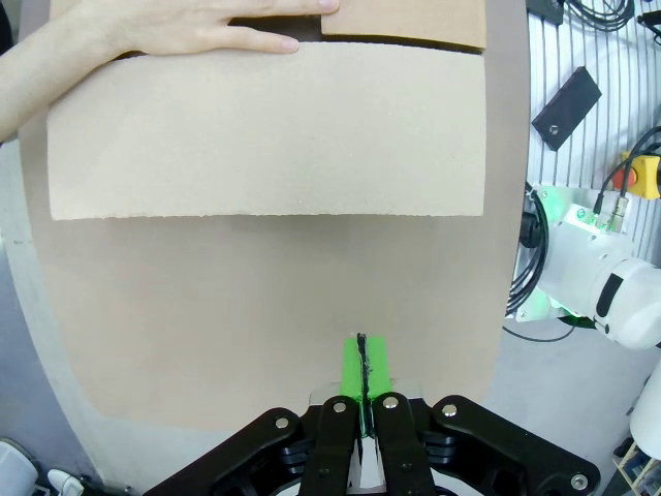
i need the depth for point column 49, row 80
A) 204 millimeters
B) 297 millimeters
A

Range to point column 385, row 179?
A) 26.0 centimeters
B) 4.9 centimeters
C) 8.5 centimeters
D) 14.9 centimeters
A

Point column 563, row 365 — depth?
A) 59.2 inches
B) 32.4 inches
A

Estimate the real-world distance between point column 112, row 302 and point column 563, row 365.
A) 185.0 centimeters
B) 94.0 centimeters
A

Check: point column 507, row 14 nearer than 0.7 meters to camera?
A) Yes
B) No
A

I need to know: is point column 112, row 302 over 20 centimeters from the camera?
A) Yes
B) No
A

